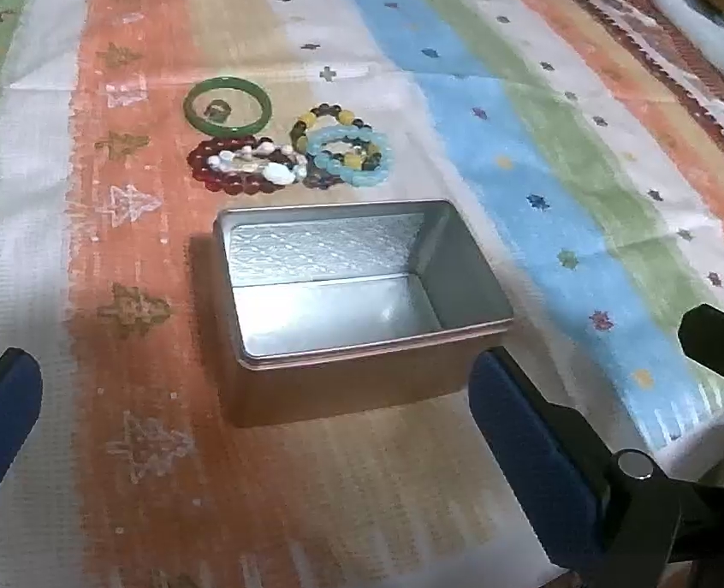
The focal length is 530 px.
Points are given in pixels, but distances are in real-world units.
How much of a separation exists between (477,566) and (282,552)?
0.097m

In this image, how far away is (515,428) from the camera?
9.9cm

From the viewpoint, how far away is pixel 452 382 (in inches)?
11.50

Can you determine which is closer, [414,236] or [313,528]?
[313,528]

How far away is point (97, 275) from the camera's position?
10.91 inches

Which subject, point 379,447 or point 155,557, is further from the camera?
point 379,447

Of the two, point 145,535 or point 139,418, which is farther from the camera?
point 139,418

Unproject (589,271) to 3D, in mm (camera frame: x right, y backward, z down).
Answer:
(185, -399, -12)

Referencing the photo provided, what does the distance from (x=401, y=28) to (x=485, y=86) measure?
0.127 m

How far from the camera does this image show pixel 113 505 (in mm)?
210

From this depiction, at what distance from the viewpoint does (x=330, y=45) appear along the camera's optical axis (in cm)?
49.4

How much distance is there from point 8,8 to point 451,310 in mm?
540

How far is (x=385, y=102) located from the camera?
0.454m

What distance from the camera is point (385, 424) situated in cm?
28.2

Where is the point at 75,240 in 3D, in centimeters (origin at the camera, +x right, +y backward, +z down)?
(-17.4, -28.7, -2.9)

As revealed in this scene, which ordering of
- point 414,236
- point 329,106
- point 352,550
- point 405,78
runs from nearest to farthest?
point 352,550
point 414,236
point 329,106
point 405,78

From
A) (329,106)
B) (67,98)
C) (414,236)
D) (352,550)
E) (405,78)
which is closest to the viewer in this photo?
(352,550)

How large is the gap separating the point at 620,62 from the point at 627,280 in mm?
488

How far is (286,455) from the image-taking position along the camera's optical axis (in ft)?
0.837

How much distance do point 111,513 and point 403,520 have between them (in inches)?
5.43

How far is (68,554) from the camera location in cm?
19.0

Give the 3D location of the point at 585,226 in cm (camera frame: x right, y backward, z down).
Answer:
(19.9, -43.2, -5.1)

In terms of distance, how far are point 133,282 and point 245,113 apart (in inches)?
7.50
